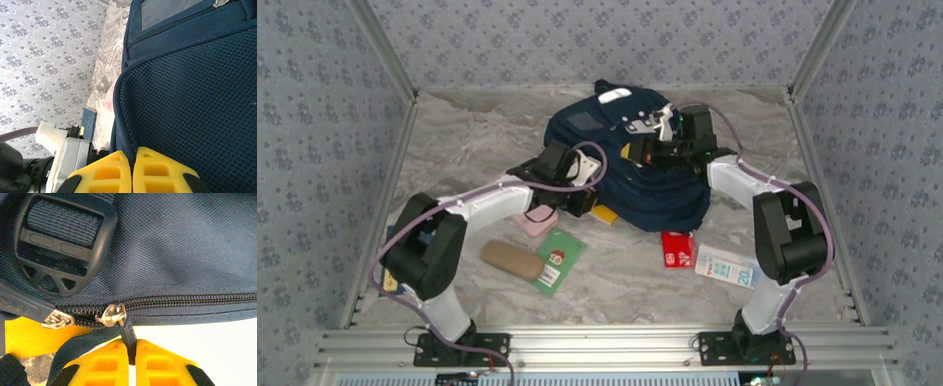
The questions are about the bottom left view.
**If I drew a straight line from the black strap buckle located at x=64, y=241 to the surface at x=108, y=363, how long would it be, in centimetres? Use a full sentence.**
The real-world distance between the black strap buckle located at x=64, y=241 and the surface at x=108, y=363 is approximately 5.7 cm.

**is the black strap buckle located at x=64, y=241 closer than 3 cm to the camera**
no

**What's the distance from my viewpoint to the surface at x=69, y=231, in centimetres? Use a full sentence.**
From the look of it, the surface at x=69, y=231 is 6.5 cm from the camera.

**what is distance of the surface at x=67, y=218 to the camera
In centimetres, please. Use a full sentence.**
In camera coordinates, the surface at x=67, y=218 has a depth of 6.3 cm.

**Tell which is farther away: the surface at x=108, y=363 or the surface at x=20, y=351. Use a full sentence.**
Out of the surface at x=108, y=363 and the surface at x=20, y=351, the one further from the camera is the surface at x=20, y=351.

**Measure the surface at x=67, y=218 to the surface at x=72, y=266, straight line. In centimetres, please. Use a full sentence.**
The actual distance between the surface at x=67, y=218 and the surface at x=72, y=266 is close to 2.1 cm.

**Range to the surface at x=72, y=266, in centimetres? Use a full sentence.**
The range from the camera to the surface at x=72, y=266 is 7.4 cm.

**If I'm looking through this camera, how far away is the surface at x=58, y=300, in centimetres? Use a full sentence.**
From the lens, the surface at x=58, y=300 is about 8.5 cm away.

